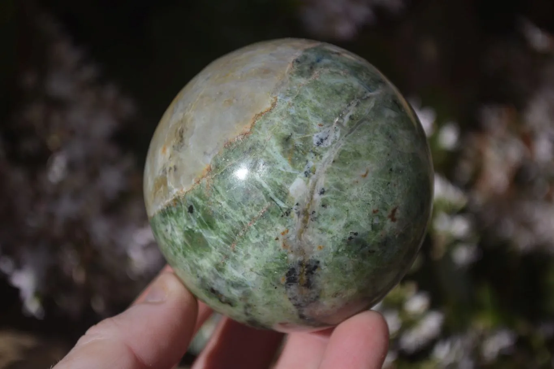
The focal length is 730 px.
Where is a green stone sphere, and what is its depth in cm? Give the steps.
Location: (290, 185)
Edge pixels: (277, 41), (301, 329)
Size in pixels = sqrt((301 - 277)^2 + (329 - 41)^2) = 289 px
True size: about 7.5 cm
Distance from the camera = focal length * true size / size in pixels = 730 * 7.5 / 289 = 18.9 cm
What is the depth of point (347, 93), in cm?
19.1
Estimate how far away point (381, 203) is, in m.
0.187
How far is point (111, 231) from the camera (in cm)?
26.1
